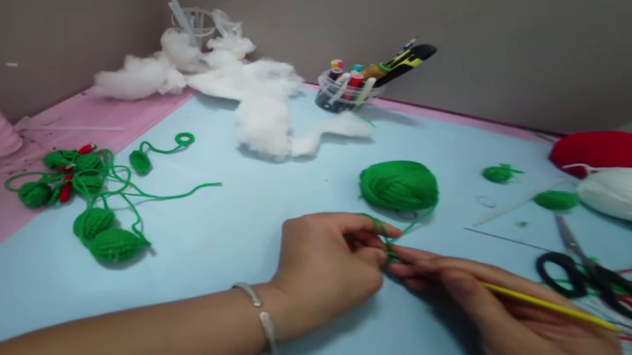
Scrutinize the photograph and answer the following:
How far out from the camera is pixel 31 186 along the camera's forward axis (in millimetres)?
193

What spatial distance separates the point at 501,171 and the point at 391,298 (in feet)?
0.922

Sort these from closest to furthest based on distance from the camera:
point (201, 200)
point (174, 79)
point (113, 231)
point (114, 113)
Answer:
point (113, 231) → point (201, 200) → point (114, 113) → point (174, 79)

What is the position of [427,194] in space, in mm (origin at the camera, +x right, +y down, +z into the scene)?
(97, 17, 333)

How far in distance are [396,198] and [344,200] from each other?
5.2 centimetres

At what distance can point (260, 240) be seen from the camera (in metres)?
0.281

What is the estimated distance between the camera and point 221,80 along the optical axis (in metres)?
0.393

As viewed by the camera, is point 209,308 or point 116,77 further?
point 116,77

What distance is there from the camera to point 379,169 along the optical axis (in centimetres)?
33.8

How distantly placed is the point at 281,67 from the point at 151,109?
0.246 metres

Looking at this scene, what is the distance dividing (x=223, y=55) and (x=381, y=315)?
0.463m

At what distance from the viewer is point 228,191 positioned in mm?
304

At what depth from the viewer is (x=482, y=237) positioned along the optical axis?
0.388 m

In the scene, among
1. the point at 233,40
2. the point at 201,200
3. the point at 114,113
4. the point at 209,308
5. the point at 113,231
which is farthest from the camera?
the point at 233,40

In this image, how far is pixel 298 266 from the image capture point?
0.225 meters

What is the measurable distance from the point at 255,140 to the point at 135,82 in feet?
0.707

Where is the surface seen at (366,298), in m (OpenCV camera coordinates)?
(0.026, 0.103, 0.234)

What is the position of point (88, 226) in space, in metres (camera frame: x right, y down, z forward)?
(-0.185, 0.062, 0.198)

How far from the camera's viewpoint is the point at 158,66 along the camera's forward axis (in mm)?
331

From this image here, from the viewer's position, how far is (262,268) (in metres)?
0.264

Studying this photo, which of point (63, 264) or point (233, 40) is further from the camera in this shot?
point (233, 40)

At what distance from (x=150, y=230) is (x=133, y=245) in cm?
3.3

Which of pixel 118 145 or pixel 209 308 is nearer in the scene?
pixel 209 308
